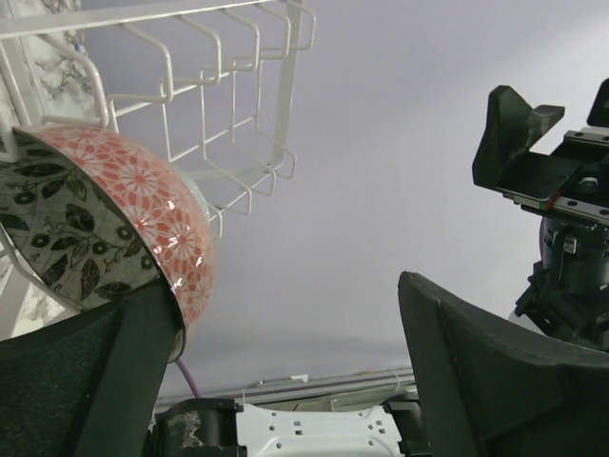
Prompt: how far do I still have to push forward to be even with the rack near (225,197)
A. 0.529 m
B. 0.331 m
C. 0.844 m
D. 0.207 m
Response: B

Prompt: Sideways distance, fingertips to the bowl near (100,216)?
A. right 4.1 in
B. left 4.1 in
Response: B

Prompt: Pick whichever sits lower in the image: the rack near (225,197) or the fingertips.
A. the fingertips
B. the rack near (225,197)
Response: A

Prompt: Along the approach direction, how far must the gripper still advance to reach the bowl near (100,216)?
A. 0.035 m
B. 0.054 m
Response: B

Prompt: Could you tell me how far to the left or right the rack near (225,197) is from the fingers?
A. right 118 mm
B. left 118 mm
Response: B

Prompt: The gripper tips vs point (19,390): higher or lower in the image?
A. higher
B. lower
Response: A

